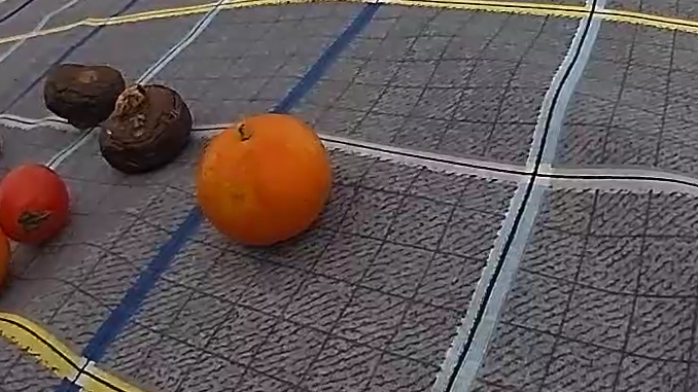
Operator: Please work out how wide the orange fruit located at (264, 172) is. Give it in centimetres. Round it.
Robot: 4cm
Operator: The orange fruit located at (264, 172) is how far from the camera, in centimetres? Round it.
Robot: 17cm
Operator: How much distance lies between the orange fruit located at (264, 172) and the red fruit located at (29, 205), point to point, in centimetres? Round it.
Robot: 10cm
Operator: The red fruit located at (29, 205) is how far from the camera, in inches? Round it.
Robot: 8in
